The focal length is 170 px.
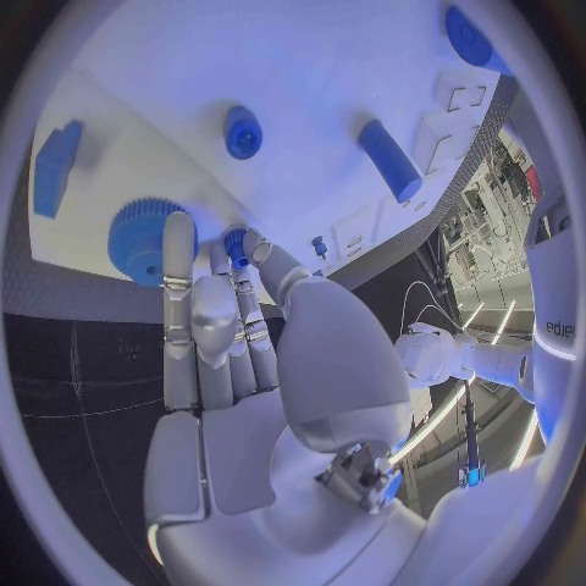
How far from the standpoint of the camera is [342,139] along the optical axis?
7.2 cm

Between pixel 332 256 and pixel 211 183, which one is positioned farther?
pixel 332 256

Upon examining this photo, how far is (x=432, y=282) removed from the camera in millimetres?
580

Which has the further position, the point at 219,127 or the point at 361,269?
the point at 361,269

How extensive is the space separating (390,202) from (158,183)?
0.704ft

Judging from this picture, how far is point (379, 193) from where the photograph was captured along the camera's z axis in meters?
0.150

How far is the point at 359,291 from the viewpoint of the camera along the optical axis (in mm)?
719

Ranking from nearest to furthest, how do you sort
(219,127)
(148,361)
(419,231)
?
(219,127), (419,231), (148,361)

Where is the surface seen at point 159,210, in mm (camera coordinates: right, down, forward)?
(-70, -36, 69)

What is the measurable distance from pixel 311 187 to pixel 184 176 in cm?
7.6

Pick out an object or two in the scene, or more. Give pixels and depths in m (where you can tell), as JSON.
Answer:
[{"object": "blue gear", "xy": [137, 239]}, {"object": "round blue cap", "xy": [242, 132], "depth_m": 0.043}, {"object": "blue cylinder", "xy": [390, 159], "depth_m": 0.063}, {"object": "blue block", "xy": [55, 166]}, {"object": "small blue peg", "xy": [235, 242], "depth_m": 0.119}]

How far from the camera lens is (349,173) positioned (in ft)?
0.315

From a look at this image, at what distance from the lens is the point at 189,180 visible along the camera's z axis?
0.072 metres

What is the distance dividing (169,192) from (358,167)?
0.386 ft

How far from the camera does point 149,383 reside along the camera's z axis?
17.65 inches

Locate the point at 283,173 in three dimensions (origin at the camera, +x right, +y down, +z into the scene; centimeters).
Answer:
(-0.2, -5.2, 8.1)

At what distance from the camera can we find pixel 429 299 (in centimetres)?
64.9

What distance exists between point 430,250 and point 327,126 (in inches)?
35.03
